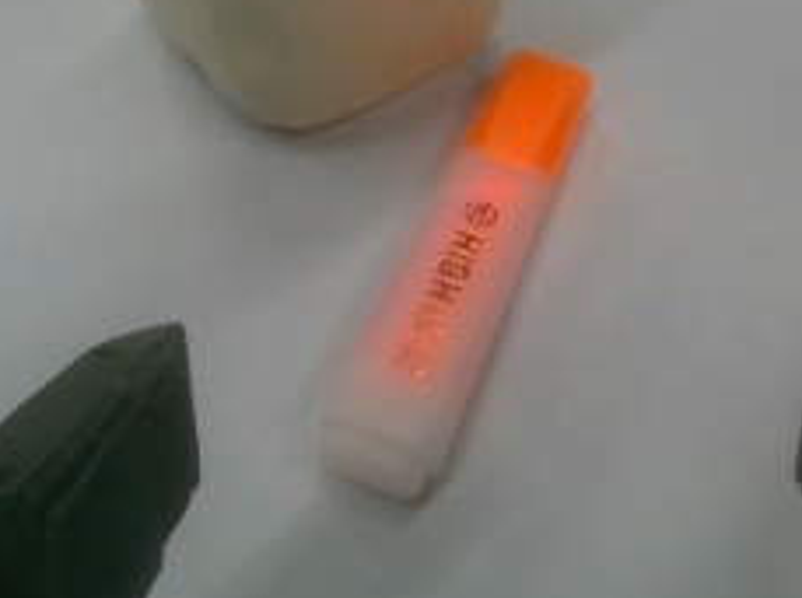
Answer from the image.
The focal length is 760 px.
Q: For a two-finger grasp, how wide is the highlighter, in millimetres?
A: I'd estimate 24 millimetres.
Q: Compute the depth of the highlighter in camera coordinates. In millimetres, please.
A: Around 157 millimetres.
